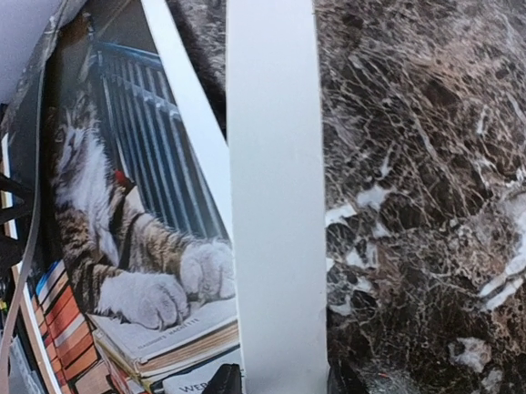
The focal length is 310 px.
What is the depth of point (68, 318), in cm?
19.4
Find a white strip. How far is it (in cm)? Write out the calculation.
Position in the image: (274, 117)
Endpoints: (234, 220), (324, 216)
Size in the image = √((324 - 234)² + (220 - 216)²) = 90 px
Actual size ≈ 3.0 cm
Distance from the camera = focal length × actual size / size in the image = 310 × 3.0 / 90 = 10.3 cm
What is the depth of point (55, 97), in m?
0.215
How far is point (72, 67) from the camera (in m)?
0.202
